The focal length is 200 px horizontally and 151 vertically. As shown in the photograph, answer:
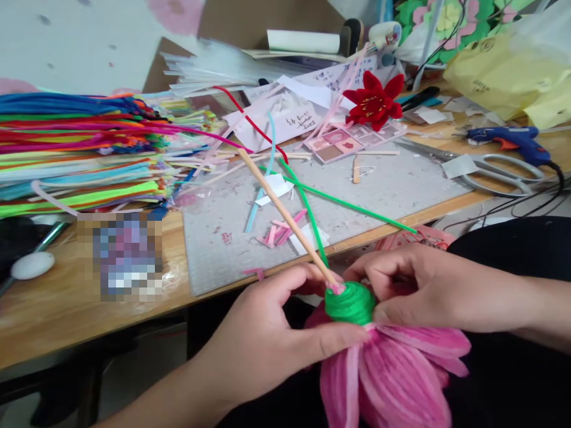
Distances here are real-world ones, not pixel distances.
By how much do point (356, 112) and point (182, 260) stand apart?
0.47m

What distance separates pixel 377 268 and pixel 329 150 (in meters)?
0.31

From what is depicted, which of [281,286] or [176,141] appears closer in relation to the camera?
[281,286]

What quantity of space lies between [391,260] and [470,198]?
0.762 ft

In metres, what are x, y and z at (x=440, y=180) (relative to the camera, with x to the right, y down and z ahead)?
(0.243, -0.069, 0.273)

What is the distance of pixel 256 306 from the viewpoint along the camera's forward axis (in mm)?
148

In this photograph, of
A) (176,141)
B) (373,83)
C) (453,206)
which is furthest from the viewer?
(176,141)

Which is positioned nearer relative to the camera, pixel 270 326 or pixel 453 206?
pixel 270 326

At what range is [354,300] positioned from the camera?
141 mm

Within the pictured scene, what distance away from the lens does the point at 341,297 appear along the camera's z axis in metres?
0.14

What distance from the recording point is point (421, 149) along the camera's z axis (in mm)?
316

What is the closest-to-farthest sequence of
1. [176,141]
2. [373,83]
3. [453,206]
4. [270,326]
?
[270,326]
[453,206]
[373,83]
[176,141]

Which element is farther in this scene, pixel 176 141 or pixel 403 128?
pixel 176 141

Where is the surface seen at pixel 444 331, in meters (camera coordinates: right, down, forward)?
(0.102, 0.101, 0.119)

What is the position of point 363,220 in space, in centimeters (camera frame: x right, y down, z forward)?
(11.2, 1.3, 27.6)

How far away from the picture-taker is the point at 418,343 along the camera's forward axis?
11.6cm

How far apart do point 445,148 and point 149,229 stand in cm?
54.0

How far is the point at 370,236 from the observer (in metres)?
0.26

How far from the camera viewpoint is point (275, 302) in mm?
149

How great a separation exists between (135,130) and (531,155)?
59.4 cm

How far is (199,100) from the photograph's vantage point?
564mm

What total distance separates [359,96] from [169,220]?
46.1 cm

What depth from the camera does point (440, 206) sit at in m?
0.25
